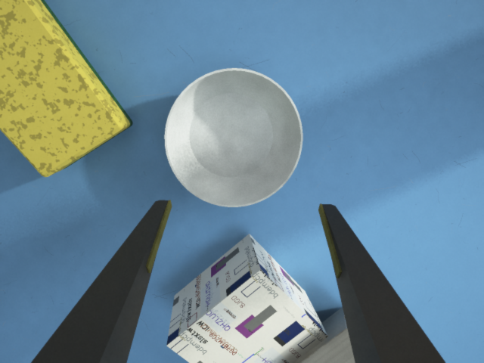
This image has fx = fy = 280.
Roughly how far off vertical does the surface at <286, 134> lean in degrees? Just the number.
31

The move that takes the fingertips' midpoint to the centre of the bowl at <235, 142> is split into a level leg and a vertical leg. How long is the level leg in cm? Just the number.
3.0

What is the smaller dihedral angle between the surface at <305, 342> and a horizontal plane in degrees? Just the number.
0

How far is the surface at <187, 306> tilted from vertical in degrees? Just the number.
0

